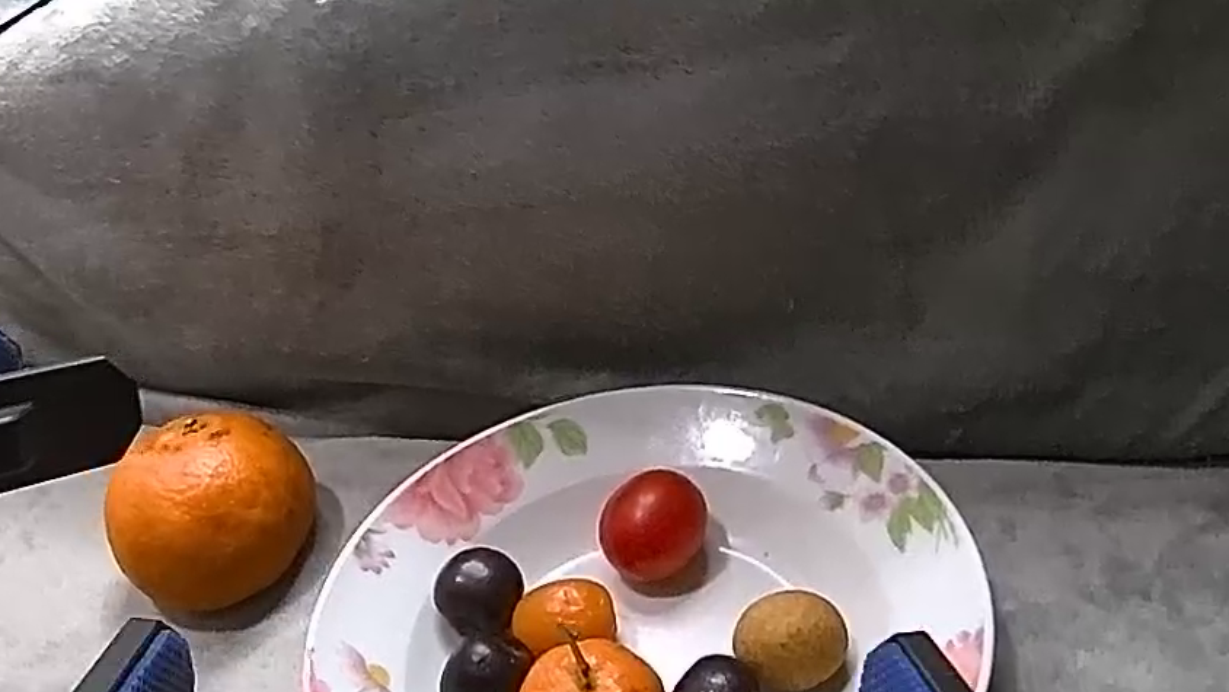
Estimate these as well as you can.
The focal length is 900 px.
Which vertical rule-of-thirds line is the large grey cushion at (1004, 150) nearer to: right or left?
right
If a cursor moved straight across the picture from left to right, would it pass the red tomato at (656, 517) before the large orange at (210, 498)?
no
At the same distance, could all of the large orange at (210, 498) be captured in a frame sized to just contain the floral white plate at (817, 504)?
yes
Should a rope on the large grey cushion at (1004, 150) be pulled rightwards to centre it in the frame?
no
